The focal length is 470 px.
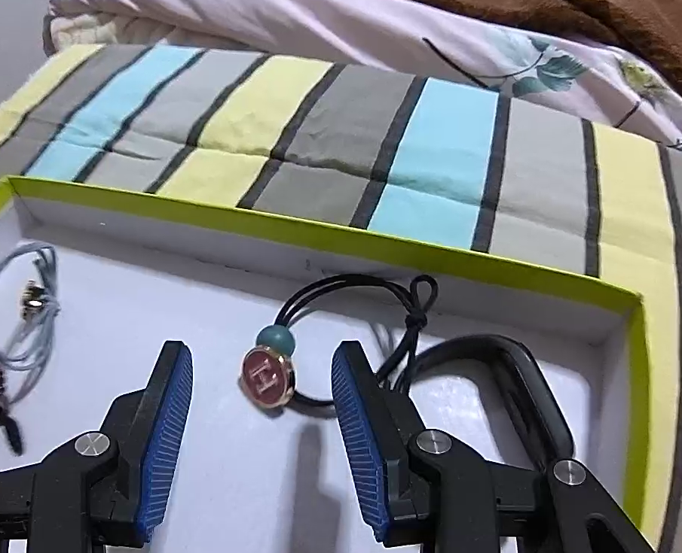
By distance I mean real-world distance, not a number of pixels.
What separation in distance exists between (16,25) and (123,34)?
0.774 metres

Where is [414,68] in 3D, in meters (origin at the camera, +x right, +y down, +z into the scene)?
(0.069, -0.177, 0.370)

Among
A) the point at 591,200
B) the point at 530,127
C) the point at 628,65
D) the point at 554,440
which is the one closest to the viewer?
the point at 554,440

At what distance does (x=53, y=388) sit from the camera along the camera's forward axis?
0.495ft

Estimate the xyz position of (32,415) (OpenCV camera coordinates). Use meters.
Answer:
(-0.115, 0.057, 0.144)

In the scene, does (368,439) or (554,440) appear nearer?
(368,439)

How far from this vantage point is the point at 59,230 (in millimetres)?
195

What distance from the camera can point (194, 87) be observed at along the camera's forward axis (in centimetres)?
25.4

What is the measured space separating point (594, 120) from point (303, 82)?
9.62 inches

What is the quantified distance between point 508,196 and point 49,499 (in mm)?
198

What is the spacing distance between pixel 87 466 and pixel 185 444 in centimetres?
7.7

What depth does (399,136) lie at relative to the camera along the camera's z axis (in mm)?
218

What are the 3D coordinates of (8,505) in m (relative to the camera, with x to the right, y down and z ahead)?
(-0.056, 0.043, 0.059)

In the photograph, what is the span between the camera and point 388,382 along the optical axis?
0.474ft

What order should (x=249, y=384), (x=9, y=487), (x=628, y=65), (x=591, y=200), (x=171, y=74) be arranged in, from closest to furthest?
(x=9, y=487), (x=249, y=384), (x=591, y=200), (x=171, y=74), (x=628, y=65)

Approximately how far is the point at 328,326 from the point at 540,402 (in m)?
0.078

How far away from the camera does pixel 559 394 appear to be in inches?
5.78

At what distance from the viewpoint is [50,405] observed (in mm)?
147

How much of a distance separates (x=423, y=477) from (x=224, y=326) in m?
0.106

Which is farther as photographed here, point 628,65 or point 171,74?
point 628,65

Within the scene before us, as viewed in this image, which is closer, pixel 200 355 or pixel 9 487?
pixel 9 487

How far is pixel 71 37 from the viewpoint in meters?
0.481

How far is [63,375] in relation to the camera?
154 mm
